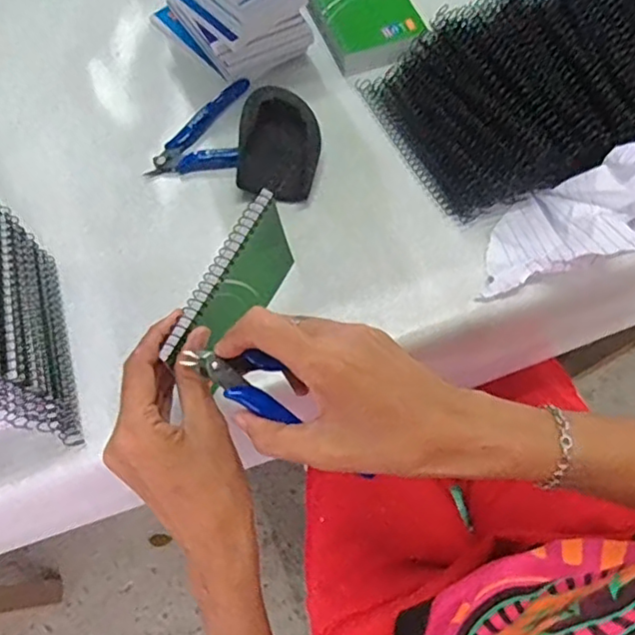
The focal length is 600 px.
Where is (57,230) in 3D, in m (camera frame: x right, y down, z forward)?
(-0.205, -0.069, 0.477)

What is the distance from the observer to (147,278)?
46.4 centimetres

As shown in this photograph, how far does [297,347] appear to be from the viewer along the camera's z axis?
0.999 ft

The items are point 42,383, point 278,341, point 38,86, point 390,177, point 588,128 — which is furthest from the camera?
point 38,86

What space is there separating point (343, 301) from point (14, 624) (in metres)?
0.977

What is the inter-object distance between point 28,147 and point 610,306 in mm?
515

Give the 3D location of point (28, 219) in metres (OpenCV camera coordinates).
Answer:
(-0.229, -0.078, 0.479)

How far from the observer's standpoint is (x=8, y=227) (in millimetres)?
401

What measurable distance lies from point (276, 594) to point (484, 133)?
91.7 centimetres

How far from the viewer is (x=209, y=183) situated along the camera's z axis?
0.493 m

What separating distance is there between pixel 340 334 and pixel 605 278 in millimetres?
256

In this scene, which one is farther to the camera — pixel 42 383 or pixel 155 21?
pixel 155 21

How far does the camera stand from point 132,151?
1.678 ft

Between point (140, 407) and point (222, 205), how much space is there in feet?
0.690

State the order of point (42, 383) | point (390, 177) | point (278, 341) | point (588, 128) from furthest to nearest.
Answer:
point (390, 177)
point (588, 128)
point (42, 383)
point (278, 341)

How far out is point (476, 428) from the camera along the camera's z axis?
31.9cm

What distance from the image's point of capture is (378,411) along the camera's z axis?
1.014ft

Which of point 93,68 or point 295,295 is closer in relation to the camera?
point 295,295

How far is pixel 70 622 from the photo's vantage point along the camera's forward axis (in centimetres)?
106.4

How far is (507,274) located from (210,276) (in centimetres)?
21.7

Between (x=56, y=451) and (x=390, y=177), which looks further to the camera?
(x=390, y=177)

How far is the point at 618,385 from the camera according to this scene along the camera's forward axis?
3.995ft

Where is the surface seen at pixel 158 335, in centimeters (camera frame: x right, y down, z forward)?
(-9.3, 1.1, 35.2)
